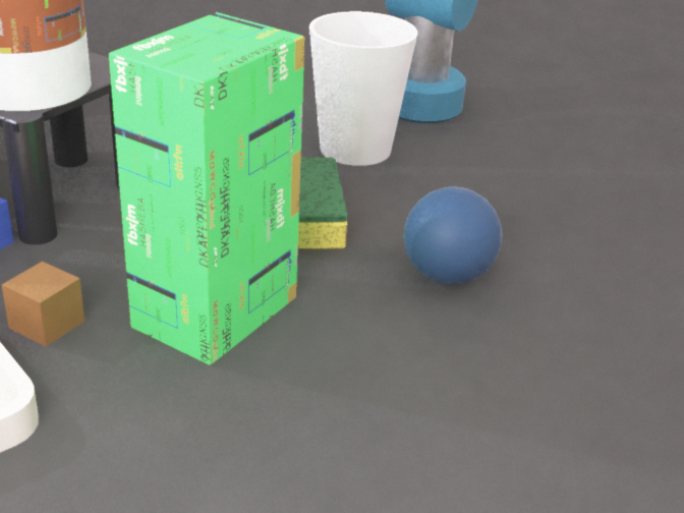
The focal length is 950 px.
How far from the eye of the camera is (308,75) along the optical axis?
0.98 meters

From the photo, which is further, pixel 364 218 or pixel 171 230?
pixel 364 218

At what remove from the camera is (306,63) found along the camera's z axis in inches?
39.56

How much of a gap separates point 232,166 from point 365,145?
0.949ft

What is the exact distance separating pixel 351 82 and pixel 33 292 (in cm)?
31.5

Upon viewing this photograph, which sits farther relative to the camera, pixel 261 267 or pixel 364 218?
pixel 364 218

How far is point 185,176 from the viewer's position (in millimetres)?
512

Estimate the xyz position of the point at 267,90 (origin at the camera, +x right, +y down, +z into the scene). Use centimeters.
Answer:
(-4.1, -9.2, 52.7)

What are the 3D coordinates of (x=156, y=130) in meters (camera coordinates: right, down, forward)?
(-0.100, -0.067, 0.509)

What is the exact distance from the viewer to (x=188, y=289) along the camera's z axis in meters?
0.55

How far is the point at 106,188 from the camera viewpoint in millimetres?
752

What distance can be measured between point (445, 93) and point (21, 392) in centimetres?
50.3

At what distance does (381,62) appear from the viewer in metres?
0.75

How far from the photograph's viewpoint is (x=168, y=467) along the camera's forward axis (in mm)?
500

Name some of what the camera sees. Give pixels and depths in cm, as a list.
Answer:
- box (209, 178): 50.8 cm
- block (44, 303): 56.6 cm
- cup (359, 82): 75.9 cm
- ball (453, 235): 61.9 cm

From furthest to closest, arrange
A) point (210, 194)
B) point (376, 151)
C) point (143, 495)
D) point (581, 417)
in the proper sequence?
point (376, 151)
point (581, 417)
point (210, 194)
point (143, 495)

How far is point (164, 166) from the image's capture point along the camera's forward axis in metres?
0.52

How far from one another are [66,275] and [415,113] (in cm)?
40.5
